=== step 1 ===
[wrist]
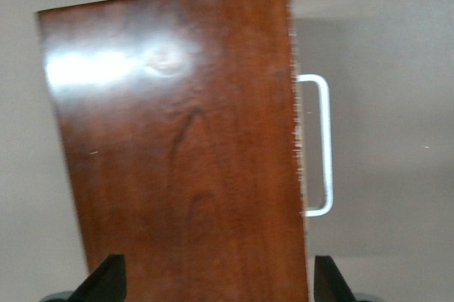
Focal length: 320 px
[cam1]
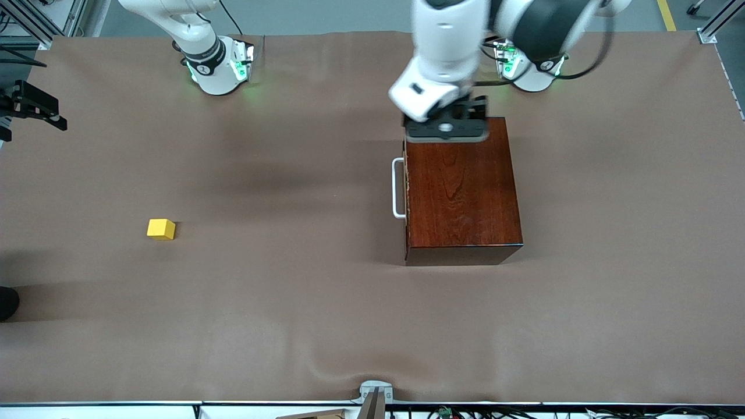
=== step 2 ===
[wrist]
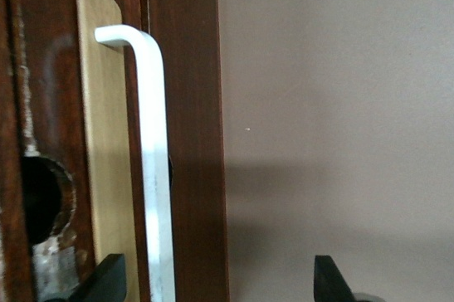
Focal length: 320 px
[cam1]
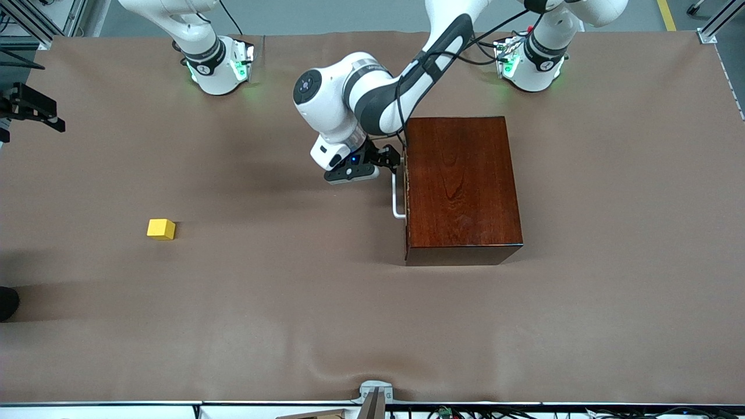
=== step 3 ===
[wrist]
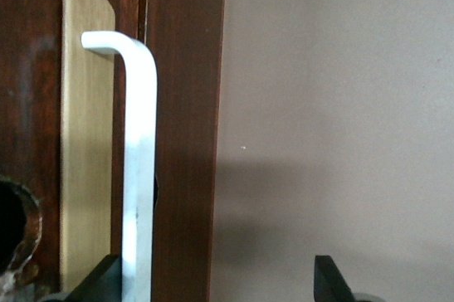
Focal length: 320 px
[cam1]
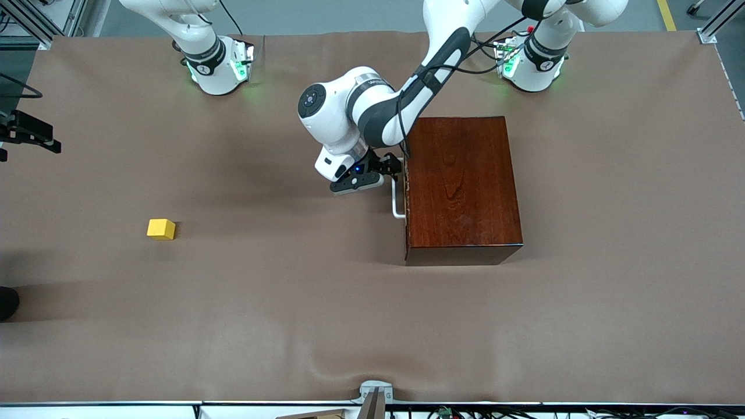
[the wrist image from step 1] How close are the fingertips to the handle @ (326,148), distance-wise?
roughly 15.6 inches
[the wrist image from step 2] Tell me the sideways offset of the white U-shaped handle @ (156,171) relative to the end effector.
1.2 inches left
